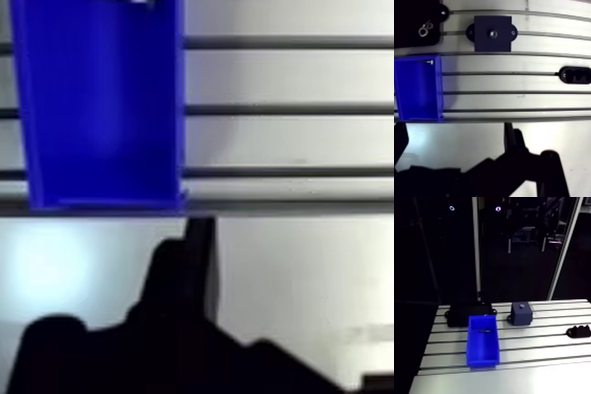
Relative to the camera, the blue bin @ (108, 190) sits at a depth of 19.8 inches.
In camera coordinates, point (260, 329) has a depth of 22.7 inches.
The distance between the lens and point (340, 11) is 18.3 inches.
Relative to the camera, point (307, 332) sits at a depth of 22.7 inches.
